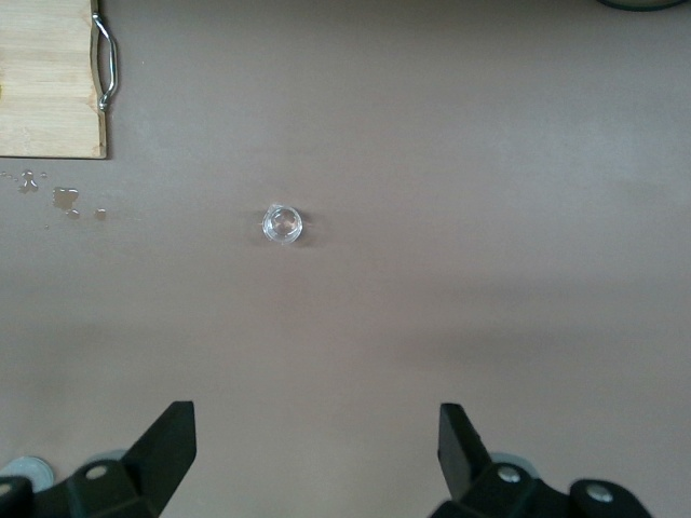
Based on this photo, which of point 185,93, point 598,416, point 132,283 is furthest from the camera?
point 598,416

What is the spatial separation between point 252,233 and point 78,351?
30.9cm

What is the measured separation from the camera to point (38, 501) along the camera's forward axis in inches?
4.01

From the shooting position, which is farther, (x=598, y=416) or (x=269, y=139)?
(x=598, y=416)

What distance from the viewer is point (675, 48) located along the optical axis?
0.566m

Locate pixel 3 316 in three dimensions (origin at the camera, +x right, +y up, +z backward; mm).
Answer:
(-491, -80, -590)

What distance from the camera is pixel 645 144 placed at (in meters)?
0.584

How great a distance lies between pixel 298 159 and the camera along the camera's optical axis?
57.0cm

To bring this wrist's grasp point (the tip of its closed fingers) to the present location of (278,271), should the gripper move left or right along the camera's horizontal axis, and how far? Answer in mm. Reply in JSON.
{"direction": "left", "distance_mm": 89}

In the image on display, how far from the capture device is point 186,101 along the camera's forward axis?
0.554m

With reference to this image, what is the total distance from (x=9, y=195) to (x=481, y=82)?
660 millimetres

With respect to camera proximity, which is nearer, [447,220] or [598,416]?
[447,220]

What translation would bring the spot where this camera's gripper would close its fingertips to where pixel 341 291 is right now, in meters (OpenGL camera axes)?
(0.001, 0.015, -0.438)

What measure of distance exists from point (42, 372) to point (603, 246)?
839 millimetres

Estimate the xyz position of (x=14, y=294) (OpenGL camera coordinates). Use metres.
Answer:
(-0.472, -0.047, -0.586)

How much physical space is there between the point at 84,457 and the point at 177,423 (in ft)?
2.132

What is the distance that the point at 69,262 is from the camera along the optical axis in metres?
0.582

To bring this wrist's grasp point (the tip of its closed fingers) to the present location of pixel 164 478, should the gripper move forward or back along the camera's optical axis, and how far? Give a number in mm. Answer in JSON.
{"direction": "back", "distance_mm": 38}

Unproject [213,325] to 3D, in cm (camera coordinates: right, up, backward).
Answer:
(-19.5, -9.3, -60.3)

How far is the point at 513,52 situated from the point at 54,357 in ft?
2.548

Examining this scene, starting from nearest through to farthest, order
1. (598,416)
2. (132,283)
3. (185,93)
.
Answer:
(185,93) < (132,283) < (598,416)

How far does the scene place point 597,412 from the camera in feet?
2.114

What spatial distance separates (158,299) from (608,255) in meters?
0.655

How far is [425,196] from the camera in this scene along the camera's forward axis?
0.585 meters

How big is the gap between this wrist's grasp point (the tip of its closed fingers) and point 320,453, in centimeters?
53.2

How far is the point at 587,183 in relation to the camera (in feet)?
1.936

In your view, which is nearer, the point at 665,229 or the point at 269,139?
the point at 269,139
